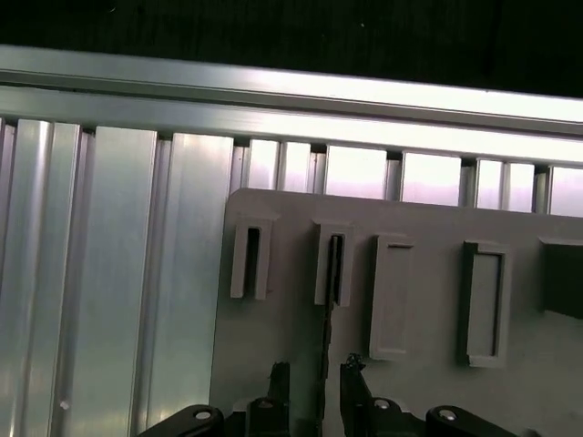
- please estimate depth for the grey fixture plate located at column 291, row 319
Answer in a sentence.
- The range from the camera to the grey fixture plate located at column 291, row 319 is 177 mm.
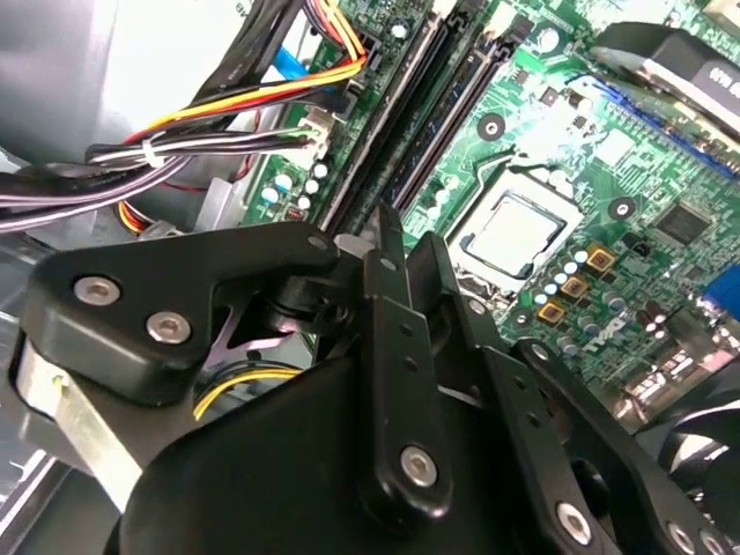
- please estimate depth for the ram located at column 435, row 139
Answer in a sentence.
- The range from the camera to the ram located at column 435, row 139 is 194 mm.
